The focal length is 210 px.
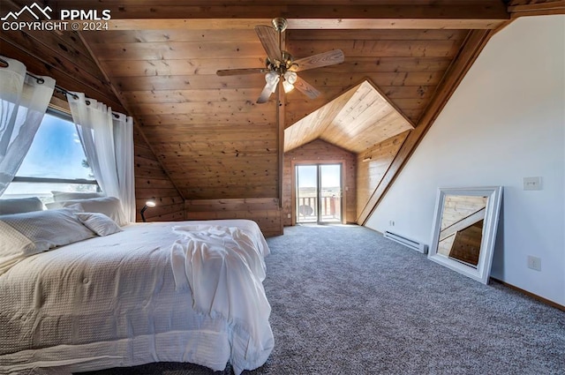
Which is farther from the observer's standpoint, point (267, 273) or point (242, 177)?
point (242, 177)

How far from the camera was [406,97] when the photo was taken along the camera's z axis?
321cm

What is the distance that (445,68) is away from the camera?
114 inches

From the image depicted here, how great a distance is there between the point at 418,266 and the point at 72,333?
335cm

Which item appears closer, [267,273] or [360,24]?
[360,24]

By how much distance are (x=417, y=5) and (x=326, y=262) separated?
305 centimetres

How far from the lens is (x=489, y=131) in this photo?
7.95 feet

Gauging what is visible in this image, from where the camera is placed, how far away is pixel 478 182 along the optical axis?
8.35 ft

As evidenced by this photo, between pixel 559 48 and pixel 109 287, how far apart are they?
12.4 feet

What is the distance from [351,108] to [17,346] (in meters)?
4.44

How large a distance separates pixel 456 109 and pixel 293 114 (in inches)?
87.2

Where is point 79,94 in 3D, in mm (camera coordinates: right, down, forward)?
(-2029, -928, 2127)

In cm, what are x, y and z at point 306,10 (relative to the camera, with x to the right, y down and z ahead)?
(23, -168, 202)

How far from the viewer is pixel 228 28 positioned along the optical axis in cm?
211

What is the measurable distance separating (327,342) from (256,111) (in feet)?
9.15

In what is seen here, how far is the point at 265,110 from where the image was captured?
121 inches

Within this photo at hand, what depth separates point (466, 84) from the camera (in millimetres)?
2721

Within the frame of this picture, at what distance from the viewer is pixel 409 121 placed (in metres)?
3.51

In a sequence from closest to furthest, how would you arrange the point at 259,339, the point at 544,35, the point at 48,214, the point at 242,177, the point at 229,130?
1. the point at 259,339
2. the point at 48,214
3. the point at 544,35
4. the point at 229,130
5. the point at 242,177

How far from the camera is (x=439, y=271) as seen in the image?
2.60 metres

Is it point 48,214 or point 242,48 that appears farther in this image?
point 242,48

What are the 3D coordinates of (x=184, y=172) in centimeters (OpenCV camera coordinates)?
(-188, -29, 406)

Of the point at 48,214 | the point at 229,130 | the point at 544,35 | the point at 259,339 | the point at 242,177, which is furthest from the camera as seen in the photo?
the point at 242,177
